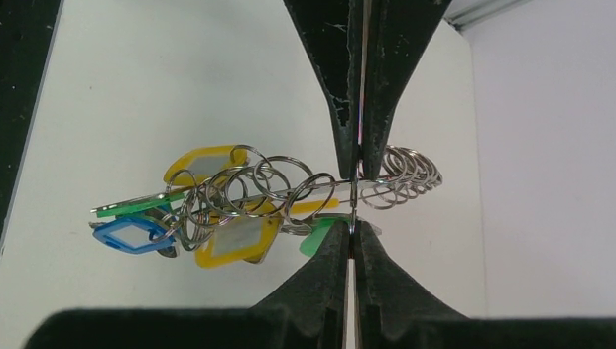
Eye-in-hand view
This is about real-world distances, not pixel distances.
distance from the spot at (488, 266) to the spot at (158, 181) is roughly 61 cm
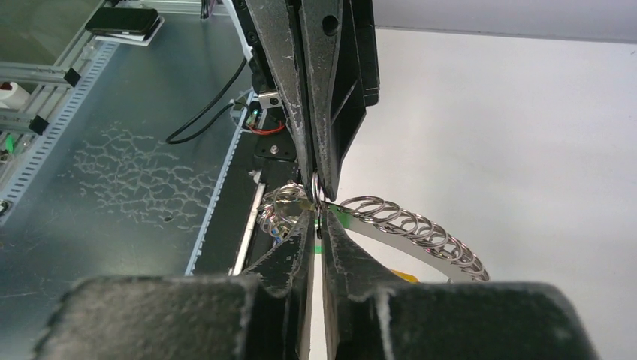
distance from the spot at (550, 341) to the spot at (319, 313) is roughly 7 cm
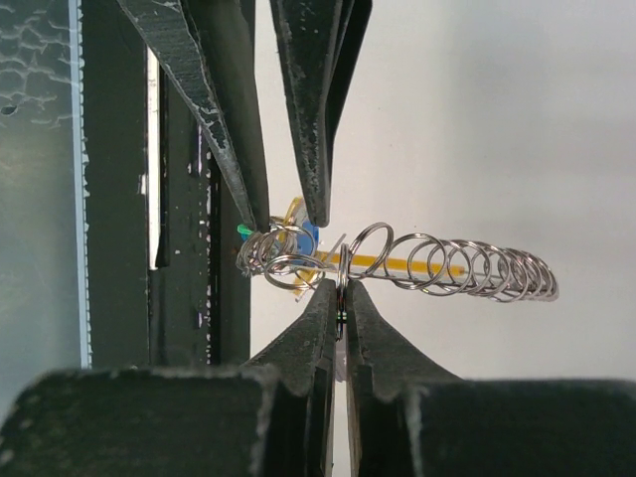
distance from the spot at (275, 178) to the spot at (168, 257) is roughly 13 cm
